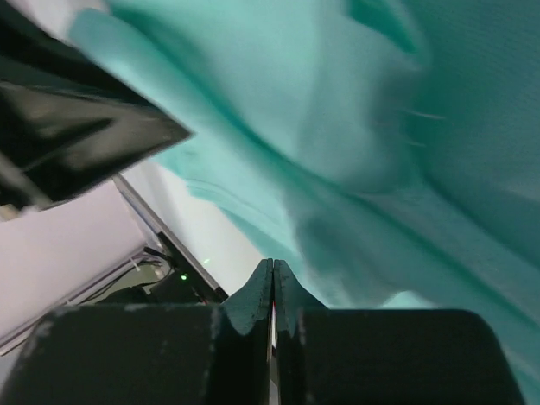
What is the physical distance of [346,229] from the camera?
0.139 m

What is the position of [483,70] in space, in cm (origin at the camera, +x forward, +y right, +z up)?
(7.2, 4.7, 2.9)

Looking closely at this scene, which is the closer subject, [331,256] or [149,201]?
[331,256]

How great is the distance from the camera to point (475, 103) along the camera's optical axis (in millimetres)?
77

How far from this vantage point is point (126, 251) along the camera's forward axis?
760mm

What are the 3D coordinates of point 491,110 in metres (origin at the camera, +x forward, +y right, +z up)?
(0.075, 0.050, 0.021)

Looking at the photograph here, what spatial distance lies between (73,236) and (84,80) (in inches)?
23.64

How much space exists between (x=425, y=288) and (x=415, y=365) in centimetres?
9.6

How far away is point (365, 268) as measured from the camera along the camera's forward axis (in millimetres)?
140

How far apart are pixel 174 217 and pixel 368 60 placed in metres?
0.365

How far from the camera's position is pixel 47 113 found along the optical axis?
0.162 m

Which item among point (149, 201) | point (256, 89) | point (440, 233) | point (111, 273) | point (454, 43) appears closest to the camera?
point (454, 43)

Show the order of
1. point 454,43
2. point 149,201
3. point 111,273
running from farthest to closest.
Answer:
point 111,273 > point 149,201 > point 454,43

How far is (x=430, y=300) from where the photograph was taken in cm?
12.0

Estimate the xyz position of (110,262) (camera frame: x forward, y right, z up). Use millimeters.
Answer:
(747, -375, -139)

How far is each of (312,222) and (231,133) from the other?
5.8cm

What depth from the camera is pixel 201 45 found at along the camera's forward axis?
0.150 metres

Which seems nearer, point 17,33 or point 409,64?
point 409,64

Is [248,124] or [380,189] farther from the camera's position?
[248,124]

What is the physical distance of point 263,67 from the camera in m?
0.130

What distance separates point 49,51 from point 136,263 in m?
0.659

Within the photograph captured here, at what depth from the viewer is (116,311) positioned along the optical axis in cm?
3.9
